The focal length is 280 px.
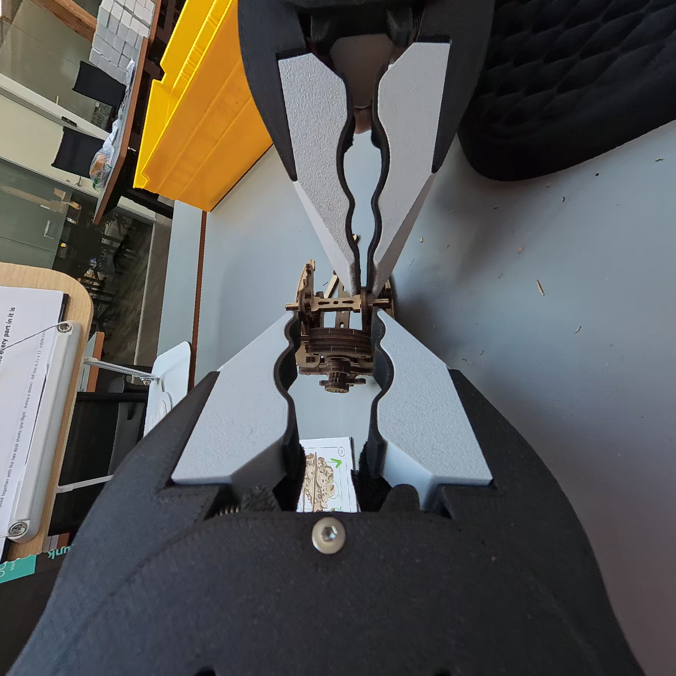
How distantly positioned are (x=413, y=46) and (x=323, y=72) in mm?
34

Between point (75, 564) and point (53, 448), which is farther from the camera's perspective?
point (53, 448)

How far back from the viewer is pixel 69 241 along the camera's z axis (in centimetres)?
353.6

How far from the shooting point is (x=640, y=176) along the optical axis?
0.400ft

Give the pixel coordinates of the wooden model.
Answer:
[338,342]

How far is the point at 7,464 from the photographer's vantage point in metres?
0.267

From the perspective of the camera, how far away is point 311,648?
0.039 metres

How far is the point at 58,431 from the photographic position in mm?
292

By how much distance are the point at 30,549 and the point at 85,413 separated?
3.324ft

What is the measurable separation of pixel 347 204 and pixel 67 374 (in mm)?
357

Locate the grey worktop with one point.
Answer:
(548,329)

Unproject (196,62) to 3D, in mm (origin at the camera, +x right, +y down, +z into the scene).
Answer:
(-214, -415, 428)

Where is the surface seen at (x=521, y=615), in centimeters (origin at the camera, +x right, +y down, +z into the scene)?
(2.7, 4.1, 4.1)

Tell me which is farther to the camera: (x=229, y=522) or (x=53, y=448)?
(x=53, y=448)

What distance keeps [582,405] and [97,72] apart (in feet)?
14.559

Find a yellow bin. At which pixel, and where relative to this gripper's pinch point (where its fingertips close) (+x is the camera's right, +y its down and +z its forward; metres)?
(205, 110), offset (-0.143, -0.231, 0.153)

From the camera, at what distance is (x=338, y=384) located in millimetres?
144

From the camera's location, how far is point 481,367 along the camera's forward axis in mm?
151

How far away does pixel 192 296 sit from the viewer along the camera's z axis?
45.5 cm

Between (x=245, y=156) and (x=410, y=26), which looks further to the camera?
(x=245, y=156)
